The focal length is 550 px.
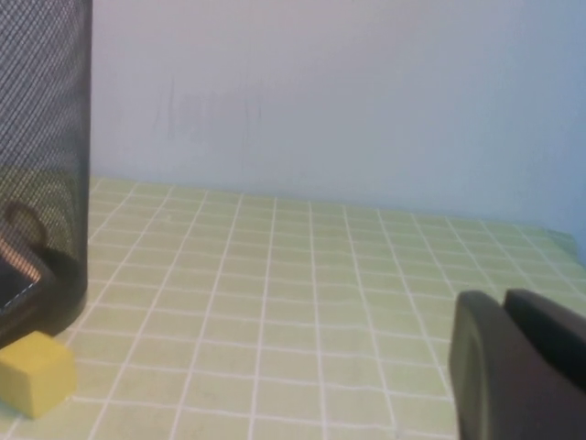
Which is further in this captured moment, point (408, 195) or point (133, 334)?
point (408, 195)

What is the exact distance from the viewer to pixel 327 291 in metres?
0.569

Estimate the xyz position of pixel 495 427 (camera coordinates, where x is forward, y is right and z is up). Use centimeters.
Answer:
(6.9, 2.5, -2.4)

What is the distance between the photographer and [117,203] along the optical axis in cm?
69.1

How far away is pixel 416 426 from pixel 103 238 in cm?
37.9

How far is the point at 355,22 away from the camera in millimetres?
665

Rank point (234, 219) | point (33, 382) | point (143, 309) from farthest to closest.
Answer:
point (234, 219), point (143, 309), point (33, 382)

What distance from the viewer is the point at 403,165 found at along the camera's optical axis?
0.731 meters

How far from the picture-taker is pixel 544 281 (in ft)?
2.096

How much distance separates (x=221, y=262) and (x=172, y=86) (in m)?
0.255

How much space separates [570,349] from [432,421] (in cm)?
35.7

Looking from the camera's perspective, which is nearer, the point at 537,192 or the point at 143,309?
the point at 143,309

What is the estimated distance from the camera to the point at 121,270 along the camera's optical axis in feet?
1.820

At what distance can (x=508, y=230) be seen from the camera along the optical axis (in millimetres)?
769

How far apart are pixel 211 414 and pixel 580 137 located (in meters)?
0.577

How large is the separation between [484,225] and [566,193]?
0.355ft

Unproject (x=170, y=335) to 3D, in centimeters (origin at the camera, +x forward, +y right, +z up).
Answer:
(47.5, -10.3, -8.8)

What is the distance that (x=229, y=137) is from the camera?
72.7 cm

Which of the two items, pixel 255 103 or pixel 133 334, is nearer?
pixel 133 334

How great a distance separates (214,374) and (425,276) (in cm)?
28.6

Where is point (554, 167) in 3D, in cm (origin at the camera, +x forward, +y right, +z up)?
(72.2, 33.9, 8.3)

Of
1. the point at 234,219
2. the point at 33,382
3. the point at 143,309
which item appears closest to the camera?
the point at 33,382

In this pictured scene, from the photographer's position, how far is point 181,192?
74.6 centimetres
